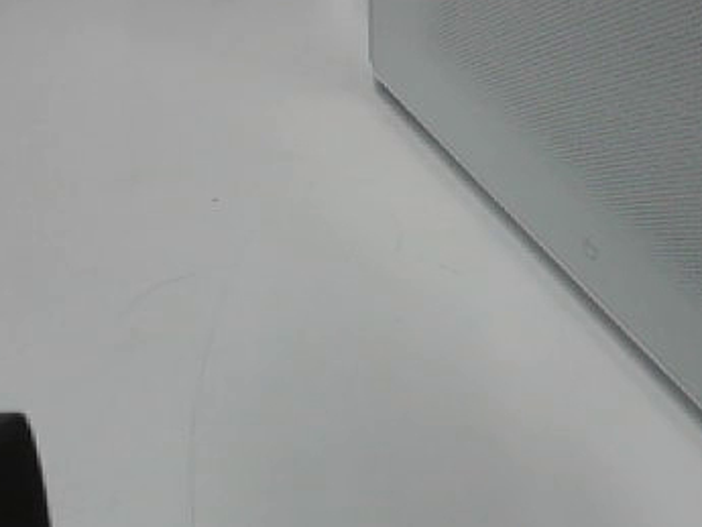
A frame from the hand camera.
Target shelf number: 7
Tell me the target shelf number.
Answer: The target shelf number is 7.
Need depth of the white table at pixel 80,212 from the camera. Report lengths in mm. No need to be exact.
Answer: 512 millimeters
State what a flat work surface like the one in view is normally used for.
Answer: It is normally used for putting things on.
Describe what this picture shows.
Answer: A plain whitish surface fills most of the view, with a light grey object with a finely textured panel at the upper right and a black shape at the lower left edge.
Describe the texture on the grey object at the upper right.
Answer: It has a fine, closely spaced, mesh-like texture on its inner panel.
